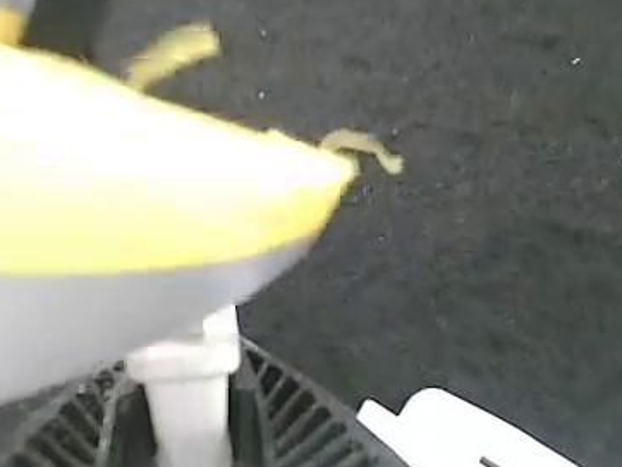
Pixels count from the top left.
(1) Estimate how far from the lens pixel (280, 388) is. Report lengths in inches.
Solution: 4.7in.
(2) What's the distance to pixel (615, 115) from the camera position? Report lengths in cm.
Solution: 19.7cm.
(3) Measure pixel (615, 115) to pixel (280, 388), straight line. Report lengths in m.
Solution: 0.122m.
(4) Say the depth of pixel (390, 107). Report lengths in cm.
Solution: 19.3cm.
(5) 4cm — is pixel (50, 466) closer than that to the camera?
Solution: Nope.
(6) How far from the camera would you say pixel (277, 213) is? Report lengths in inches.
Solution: 3.1in.
